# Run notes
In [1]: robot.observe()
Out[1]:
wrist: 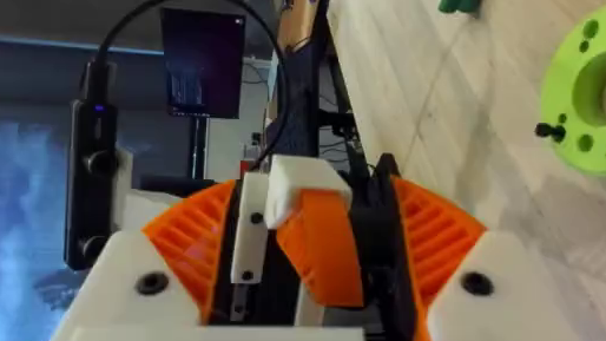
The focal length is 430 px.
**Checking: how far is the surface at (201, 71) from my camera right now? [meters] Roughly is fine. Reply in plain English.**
Seen from the camera, the surface at (201, 71) lies at a depth of 2.1 metres.

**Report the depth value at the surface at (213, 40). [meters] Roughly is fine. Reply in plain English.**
The picture puts the surface at (213, 40) at a depth of 1.9 metres.

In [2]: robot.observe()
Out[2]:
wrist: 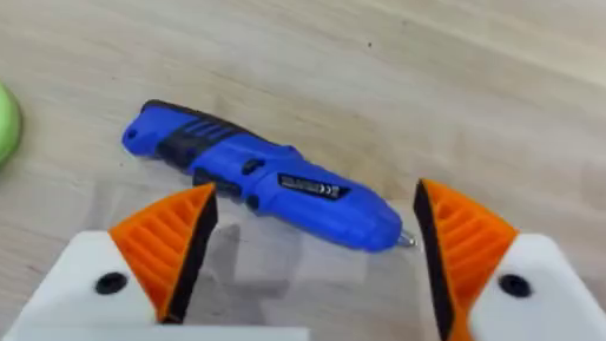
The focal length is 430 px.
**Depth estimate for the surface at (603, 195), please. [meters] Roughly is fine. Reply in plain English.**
Seen from the camera, the surface at (603, 195) lies at a depth of 0.4 metres.

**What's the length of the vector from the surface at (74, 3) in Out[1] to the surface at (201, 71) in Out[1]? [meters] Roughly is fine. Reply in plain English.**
The distance from the surface at (74, 3) in Out[1] to the surface at (201, 71) in Out[1] is 1.4 metres.

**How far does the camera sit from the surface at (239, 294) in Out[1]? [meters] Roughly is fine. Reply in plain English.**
Measured from the camera, the surface at (239, 294) in Out[1] is 0.3 metres away.

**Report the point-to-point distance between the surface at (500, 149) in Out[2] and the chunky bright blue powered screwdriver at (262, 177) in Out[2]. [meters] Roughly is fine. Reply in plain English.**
In the real scene, the surface at (500, 149) in Out[2] and the chunky bright blue powered screwdriver at (262, 177) in Out[2] are separated by 0.2 metres, point to point.

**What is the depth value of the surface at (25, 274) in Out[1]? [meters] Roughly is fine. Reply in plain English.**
The surface at (25, 274) in Out[1] is at a depth of 2.2 metres.

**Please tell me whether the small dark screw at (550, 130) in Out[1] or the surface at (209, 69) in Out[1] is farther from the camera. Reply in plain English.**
Between the surface at (209, 69) in Out[1] and the small dark screw at (550, 130) in Out[1], the one that lies farther from the camera is the surface at (209, 69) in Out[1].

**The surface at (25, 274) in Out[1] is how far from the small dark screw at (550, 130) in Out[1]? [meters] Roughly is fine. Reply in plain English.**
The direct distance between the small dark screw at (550, 130) in Out[1] and the surface at (25, 274) in Out[1] works out to 2.5 metres.

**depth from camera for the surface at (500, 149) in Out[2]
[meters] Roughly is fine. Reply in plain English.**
The depth of the surface at (500, 149) in Out[2] is 0.4 metres.

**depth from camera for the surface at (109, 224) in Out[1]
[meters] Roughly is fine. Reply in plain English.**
Relative to the camera, the surface at (109, 224) in Out[1] sits at a depth of 0.3 metres.

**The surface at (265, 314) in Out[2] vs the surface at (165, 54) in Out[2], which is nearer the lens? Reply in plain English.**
Between the surface at (165, 54) in Out[2] and the surface at (265, 314) in Out[2], the nearer to the camera turns out to be the surface at (265, 314) in Out[2].

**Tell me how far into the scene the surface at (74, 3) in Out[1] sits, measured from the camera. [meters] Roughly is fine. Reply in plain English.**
The range from the camera to the surface at (74, 3) in Out[1] is 2.8 metres.

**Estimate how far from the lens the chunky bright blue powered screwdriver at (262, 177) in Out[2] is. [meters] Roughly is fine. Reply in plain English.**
The z-distance from the camera to the chunky bright blue powered screwdriver at (262, 177) in Out[2] is 0.3 metres.

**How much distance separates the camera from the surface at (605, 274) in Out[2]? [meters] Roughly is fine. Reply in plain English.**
The range from the camera to the surface at (605, 274) in Out[2] is 0.4 metres.

